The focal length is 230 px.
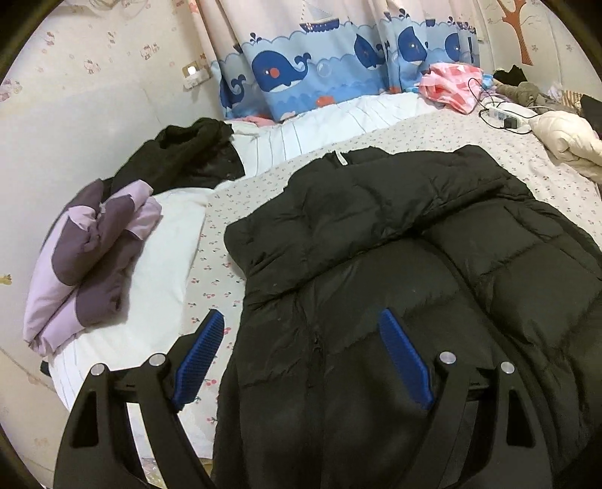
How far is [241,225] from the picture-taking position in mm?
357

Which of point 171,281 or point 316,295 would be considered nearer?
point 316,295

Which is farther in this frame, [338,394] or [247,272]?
[247,272]

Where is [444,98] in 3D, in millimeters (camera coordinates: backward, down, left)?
(-663, -635, -588)

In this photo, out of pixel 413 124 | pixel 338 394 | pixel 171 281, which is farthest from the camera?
pixel 413 124

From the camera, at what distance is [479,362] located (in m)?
0.126

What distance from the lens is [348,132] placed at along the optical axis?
0.735 m

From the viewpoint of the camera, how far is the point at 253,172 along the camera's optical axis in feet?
2.435

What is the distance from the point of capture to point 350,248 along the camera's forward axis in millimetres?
248

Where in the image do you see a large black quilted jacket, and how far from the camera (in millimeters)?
(395, 271), 218 millimeters

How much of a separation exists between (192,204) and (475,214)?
60.9 cm

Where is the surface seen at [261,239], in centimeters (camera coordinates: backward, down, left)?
(-32.1, -1.8, 5.6)

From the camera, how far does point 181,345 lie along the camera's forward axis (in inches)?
3.22

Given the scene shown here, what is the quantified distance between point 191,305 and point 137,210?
23.9 cm

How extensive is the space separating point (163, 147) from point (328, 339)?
34.12 inches

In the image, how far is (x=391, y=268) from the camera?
8.74 inches

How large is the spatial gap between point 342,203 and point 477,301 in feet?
0.664

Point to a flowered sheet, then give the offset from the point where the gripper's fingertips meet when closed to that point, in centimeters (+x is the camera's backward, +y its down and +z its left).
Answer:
(222,210), offset (-43.2, -14.2, 20.3)

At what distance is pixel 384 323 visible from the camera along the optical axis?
0.109 metres
